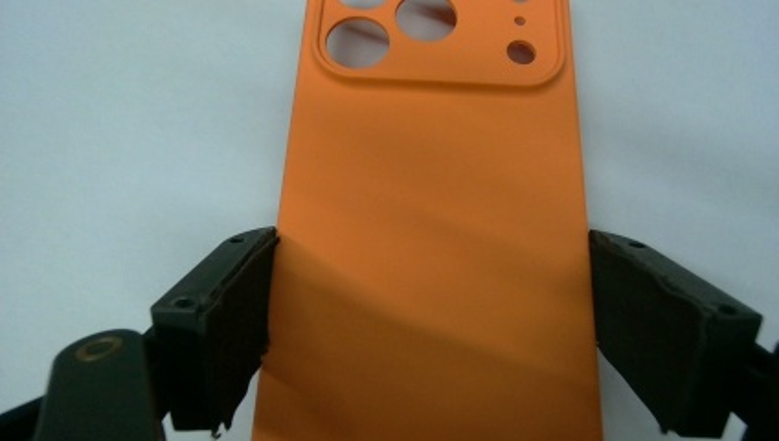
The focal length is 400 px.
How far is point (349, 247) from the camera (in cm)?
8.3
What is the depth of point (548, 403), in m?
0.076
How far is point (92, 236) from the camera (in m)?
0.119
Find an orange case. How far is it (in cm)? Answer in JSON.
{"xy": [434, 329], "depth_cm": 7.9}
